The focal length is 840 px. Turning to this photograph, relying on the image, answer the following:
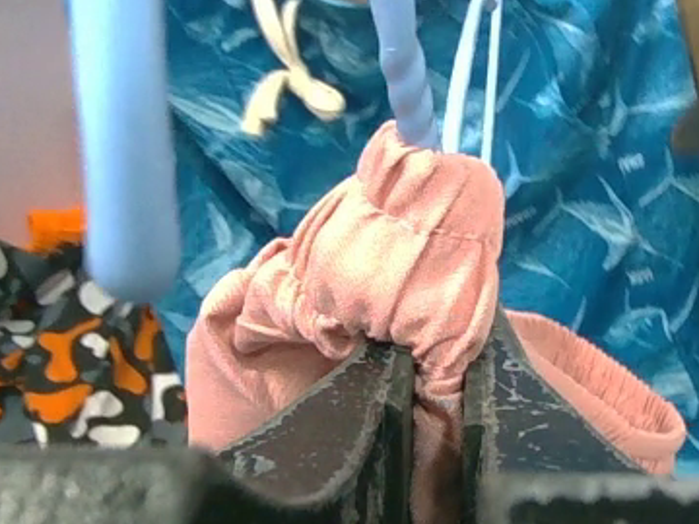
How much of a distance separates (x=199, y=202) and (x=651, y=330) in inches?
12.89

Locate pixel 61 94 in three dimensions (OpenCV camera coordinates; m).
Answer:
(-0.260, -0.156, 0.813)

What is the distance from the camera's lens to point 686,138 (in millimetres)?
365

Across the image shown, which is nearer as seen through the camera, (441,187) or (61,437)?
(441,187)

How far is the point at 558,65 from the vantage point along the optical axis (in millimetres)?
511

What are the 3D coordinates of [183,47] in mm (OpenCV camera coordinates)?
(-108, -144, 576)

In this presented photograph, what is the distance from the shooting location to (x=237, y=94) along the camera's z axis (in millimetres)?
572

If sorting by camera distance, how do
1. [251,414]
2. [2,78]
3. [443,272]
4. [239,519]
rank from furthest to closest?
[2,78] > [251,414] > [443,272] > [239,519]

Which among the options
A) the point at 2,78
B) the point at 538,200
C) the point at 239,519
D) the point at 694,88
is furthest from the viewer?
the point at 2,78

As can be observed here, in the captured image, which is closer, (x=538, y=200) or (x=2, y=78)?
(x=538, y=200)

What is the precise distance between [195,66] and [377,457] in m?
0.528

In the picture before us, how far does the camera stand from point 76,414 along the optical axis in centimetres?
60.0

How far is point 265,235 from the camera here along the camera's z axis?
1.982ft

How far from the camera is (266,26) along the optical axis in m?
0.529

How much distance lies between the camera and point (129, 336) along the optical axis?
62.3 cm

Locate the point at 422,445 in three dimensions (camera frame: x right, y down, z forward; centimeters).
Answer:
(0.9, 2.2, 10.2)

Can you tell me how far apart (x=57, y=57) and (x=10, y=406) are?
33.9cm

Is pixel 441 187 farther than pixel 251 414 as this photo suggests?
No

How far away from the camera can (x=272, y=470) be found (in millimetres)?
78

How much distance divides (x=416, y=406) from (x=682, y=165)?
0.479m

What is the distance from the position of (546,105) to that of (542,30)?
0.048 metres

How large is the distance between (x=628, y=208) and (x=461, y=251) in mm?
478

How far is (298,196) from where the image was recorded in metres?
0.588
